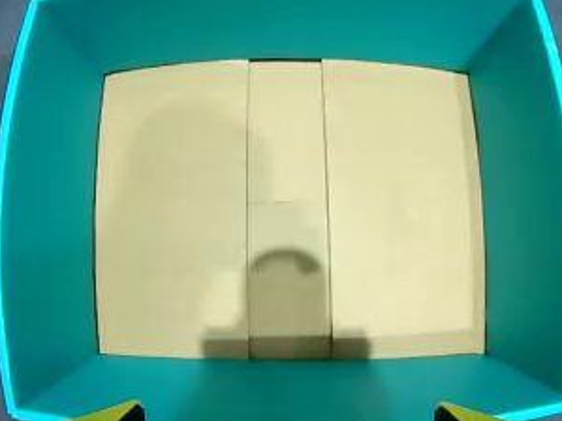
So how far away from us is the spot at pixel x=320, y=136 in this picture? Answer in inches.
approx. 13.5 in
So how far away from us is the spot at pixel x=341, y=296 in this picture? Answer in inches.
approx. 12.8 in
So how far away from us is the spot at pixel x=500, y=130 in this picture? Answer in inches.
approx. 11.6 in
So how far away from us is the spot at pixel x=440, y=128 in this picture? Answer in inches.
approx. 13.5 in
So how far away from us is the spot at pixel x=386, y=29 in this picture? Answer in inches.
approx. 11.8 in
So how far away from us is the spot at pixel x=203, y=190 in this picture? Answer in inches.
approx. 13.4 in
